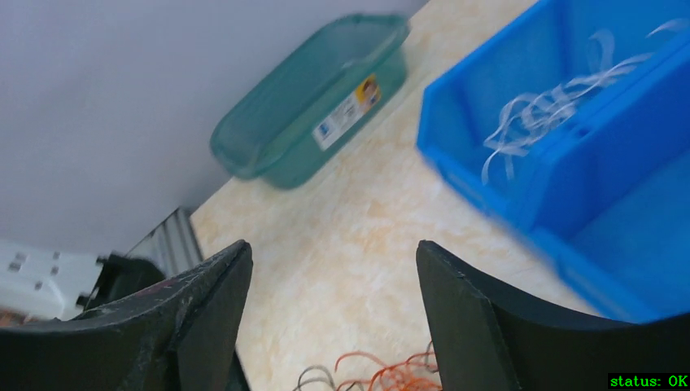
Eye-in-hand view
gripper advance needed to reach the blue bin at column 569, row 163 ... 9.8 centimetres.
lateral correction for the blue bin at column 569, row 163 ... Right.
